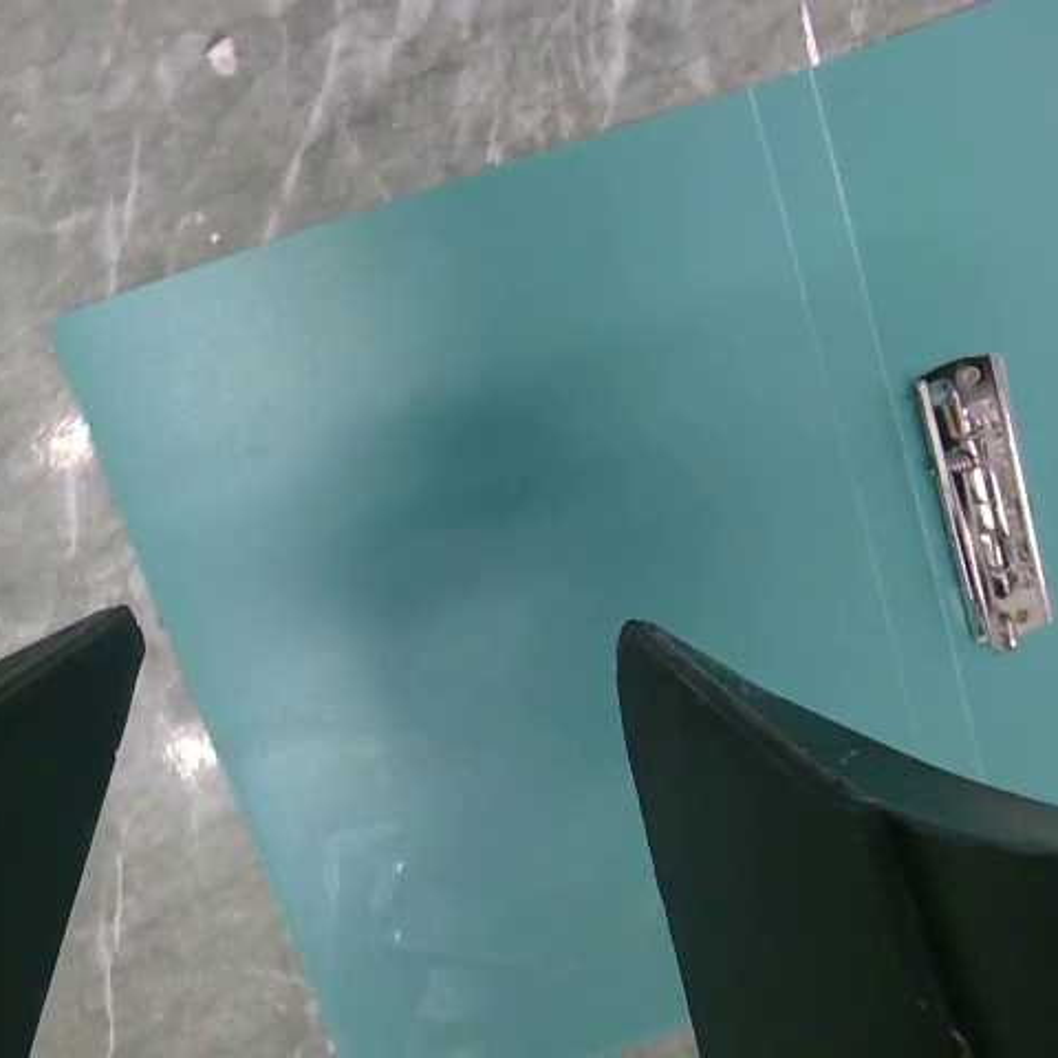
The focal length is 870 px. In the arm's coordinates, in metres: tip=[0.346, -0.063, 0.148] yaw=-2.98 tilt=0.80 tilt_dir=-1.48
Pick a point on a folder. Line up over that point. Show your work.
Folder: pixel (587, 441)
Going straight down, the gripper lands at: (361, 551)
Gap right in the image ≈ 0.074 m
Gap up in the image ≈ 0.037 m
Image right, in the arm's axes = (cos(yaw), sin(yaw)) = (cos(-2.98), sin(-2.98)) = (-0.987, -0.161)
Image up, in the arm's axes = (-sin(yaw), cos(yaw)) = (0.161, -0.987)
Move = gap right · image right + gap up · image up = 0.074 · (-0.987, -0.161) + 0.037 · (0.161, -0.987) = (-0.067, -0.048) m
Goal = tip + move = (0.346, -0.063) + (-0.067, -0.048) = (0.279, -0.111) m
Distance to move = √((-0.067)² + (-0.048)²) = 0.082 m
Lined up to begin with (within 0.02 m)? 0.082 ≥ 0.02, so no
